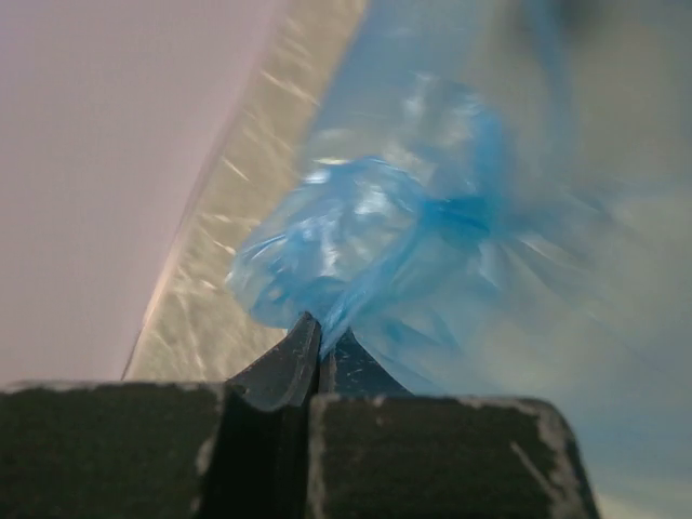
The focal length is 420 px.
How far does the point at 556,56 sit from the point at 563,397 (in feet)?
1.14

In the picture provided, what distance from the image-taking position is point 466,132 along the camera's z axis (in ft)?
1.54

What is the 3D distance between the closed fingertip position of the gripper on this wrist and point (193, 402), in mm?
116

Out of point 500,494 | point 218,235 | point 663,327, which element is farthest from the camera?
point 218,235

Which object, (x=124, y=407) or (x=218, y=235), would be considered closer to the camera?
(x=124, y=407)

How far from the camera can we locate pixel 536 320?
397 mm

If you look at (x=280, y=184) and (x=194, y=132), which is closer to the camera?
(x=280, y=184)

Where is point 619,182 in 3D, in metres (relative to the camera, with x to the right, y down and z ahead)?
(0.255, -0.074, 0.390)

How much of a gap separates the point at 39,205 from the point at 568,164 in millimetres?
594

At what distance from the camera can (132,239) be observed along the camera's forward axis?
2.023 ft

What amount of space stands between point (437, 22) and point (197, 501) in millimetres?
608

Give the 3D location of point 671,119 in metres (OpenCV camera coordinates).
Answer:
(0.298, -0.130, 0.381)

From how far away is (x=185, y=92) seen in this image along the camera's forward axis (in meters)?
0.61

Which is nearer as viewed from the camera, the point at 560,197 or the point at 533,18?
the point at 560,197

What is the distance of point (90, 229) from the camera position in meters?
0.56

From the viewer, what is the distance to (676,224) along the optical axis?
0.36 m

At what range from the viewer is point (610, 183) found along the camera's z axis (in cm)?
39.3

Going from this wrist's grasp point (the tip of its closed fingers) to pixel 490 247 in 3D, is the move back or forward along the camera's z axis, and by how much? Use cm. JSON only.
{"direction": "forward", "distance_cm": 28.5}

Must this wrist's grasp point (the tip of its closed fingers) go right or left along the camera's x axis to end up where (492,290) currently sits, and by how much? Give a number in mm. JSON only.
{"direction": "right", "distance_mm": 154}

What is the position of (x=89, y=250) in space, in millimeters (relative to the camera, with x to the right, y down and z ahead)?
(-346, -16, 568)

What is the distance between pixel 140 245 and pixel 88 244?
3.02 inches

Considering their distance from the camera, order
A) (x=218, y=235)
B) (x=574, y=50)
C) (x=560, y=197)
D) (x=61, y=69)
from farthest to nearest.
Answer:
(x=218, y=235) → (x=61, y=69) → (x=574, y=50) → (x=560, y=197)

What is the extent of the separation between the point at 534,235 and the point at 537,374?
0.13 meters

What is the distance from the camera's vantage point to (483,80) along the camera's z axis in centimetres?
48.0

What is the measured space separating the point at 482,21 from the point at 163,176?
18.94 inches

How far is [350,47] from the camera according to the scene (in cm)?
59.0

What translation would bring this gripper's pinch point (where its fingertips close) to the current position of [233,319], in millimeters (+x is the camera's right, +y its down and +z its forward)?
(-144, 59, 420)
